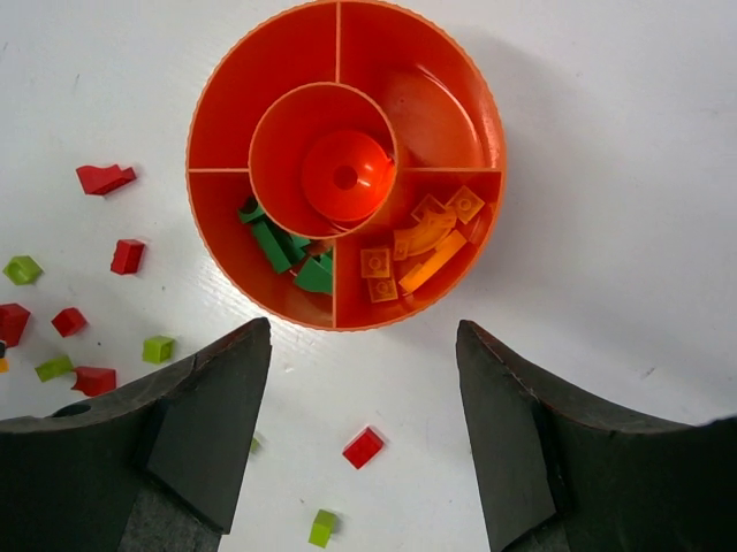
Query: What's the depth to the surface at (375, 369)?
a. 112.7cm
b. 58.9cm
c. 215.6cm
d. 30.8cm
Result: d
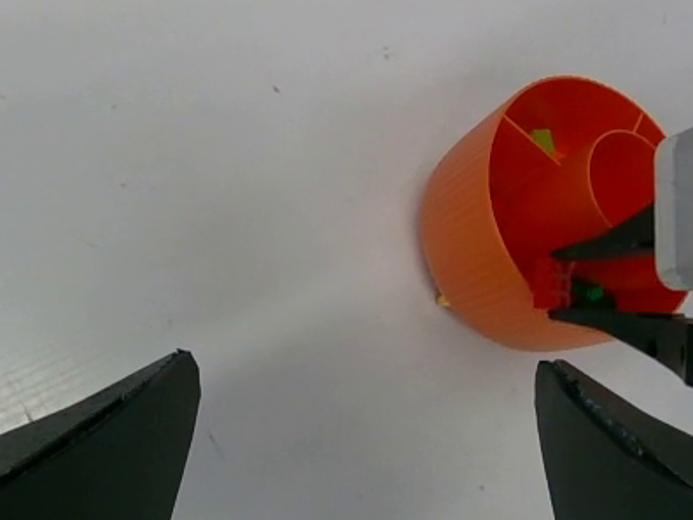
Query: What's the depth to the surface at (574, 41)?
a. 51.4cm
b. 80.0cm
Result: a
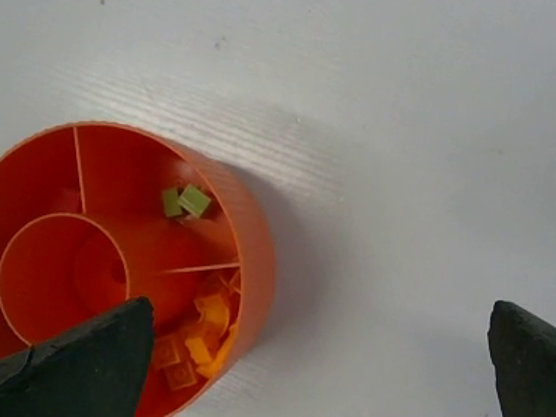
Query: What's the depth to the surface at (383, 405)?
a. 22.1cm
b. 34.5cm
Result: b
